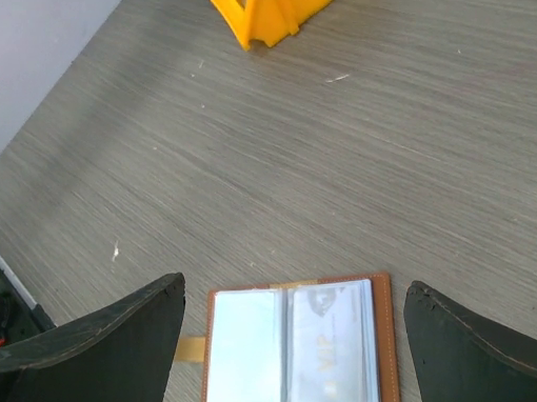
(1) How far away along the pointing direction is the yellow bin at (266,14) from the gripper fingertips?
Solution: Approximately 35.7 cm.
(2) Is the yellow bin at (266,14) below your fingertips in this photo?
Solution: No.
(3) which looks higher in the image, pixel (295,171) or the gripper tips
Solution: Pixel (295,171).
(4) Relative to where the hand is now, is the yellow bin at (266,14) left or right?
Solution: Left.
